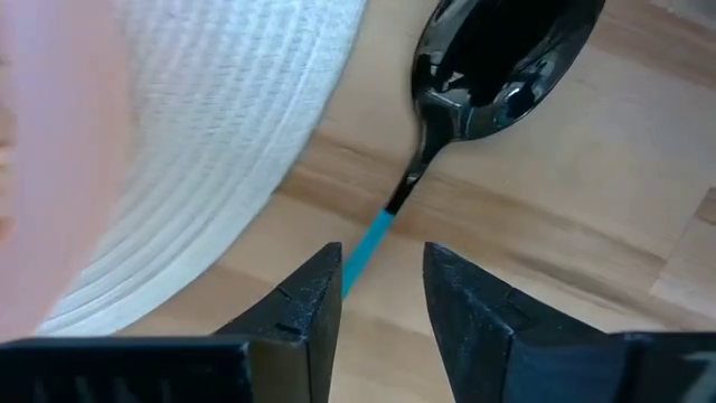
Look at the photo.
What's the distance from my viewpoint to the ribbed white round mat near (224, 146)?
approx. 118 mm
What's the distance from my viewpoint to the thin teal-handled metal spoon near (449, 133)?
approx. 116 mm
What's the distance from my viewpoint to point (393, 286)?
approx. 136 mm
What's the distance from my viewpoint to point (26, 86)?
approx. 117 mm
What's the distance from my viewpoint to point (177, 26)?
approx. 114 mm
What's the distance from my viewpoint to point (710, 303)?
approx. 135 mm
depth from camera for point (495, 115)
approx. 114 mm
Find the depth of point (561, 241).
approx. 131 mm
